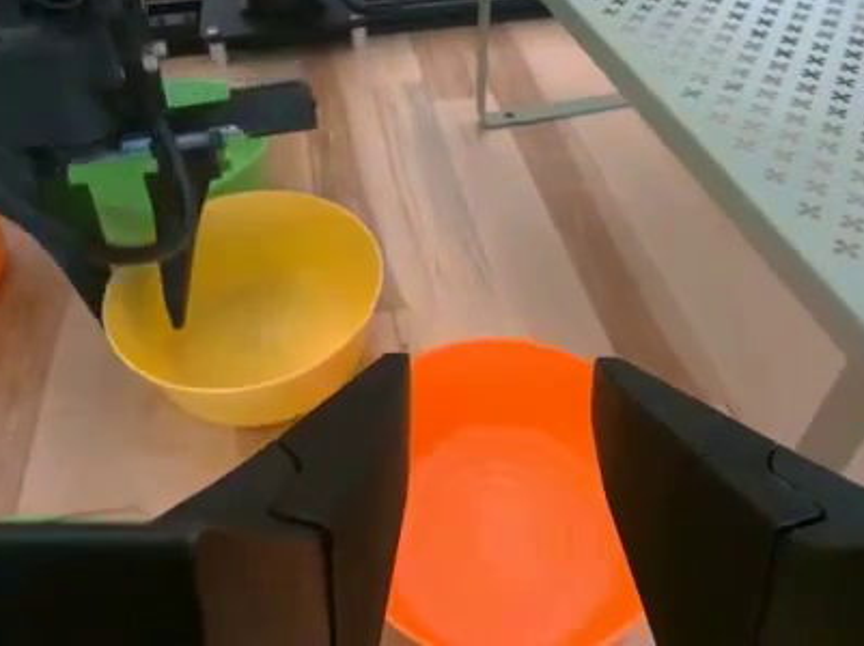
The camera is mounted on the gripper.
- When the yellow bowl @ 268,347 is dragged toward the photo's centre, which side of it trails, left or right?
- Left.
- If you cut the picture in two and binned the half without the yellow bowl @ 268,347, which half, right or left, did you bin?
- Right.
